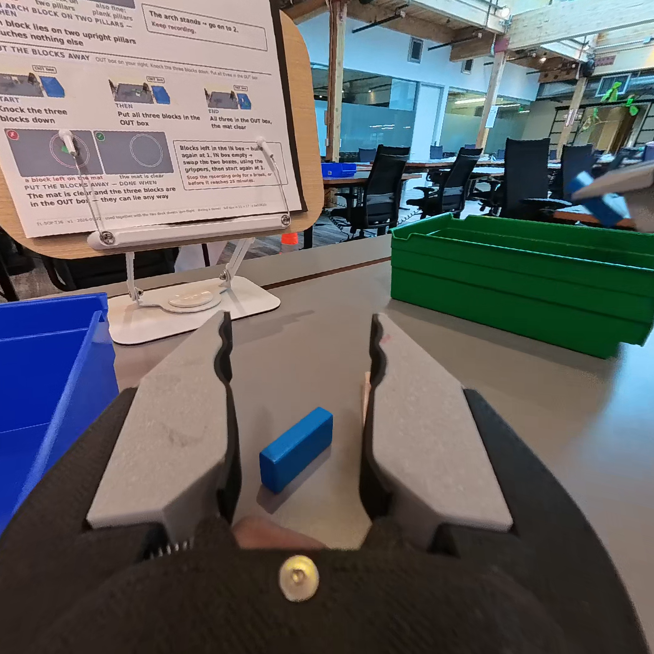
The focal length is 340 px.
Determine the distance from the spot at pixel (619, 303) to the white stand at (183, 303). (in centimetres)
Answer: approximately 49.7 centimetres
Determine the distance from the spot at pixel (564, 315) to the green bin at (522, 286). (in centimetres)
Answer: approximately 5.3 centimetres
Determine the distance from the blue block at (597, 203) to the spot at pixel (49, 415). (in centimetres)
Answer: approximately 54.6 centimetres
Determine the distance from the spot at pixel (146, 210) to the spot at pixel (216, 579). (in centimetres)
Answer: approximately 35.6 centimetres
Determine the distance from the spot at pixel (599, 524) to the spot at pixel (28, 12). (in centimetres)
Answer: approximately 55.2 centimetres
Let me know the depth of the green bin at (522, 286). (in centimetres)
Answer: approximately 40.7 centimetres
